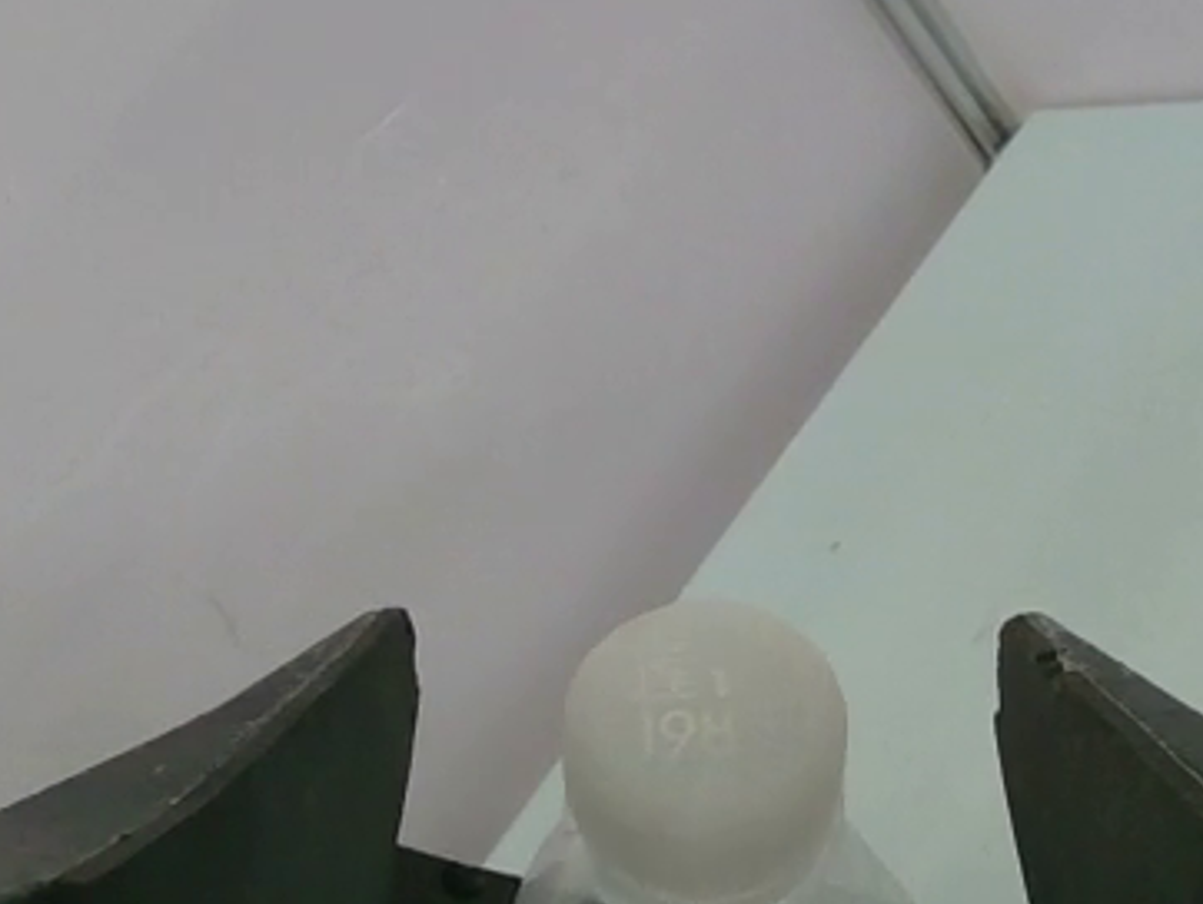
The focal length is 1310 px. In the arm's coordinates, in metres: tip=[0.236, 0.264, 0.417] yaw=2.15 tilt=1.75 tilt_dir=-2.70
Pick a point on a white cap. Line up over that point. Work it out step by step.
White cap: pixel (702, 712)
Where the gripper would land: (732, 670)
Error right in the picture ≈ -0.005 m
Error up in the picture ≈ -0.003 m
Picture right, in the arm's axes = (cos(yaw), sin(yaw)) = (cos(2.15), sin(2.15)) = (-0.547, 0.837)
Picture up, in the arm's axes = (-sin(yaw), cos(yaw)) = (-0.837, -0.547)
Move = error right · picture right + error up · picture up = -0.005 · (-0.547, 0.837) + (-0.003) · (-0.837, -0.547) = (0.005, -0.003) m
Target = tip + move = (0.236, 0.264) + (0.005, -0.003) = (0.241, 0.261) m
Distance to move = √(0.005² + (-0.003)²) = 0.006 m
Lined up already (within 0.02 m)? 0.006 < 0.02, so yes
